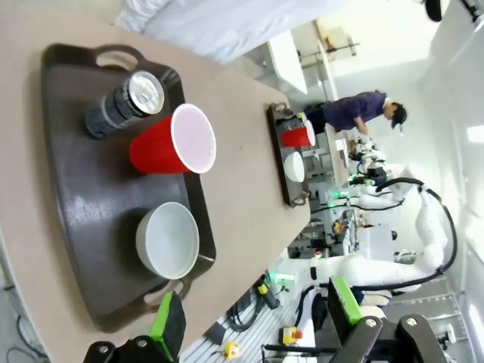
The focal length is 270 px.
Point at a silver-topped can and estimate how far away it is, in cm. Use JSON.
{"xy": [138, 98], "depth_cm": 27.7}
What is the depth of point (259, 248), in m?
0.752
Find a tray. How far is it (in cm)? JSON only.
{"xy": [103, 196], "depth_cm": 34.4}
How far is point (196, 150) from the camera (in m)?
0.383
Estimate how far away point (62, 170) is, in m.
0.291
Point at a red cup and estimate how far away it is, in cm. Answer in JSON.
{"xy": [175, 145], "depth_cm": 33.9}
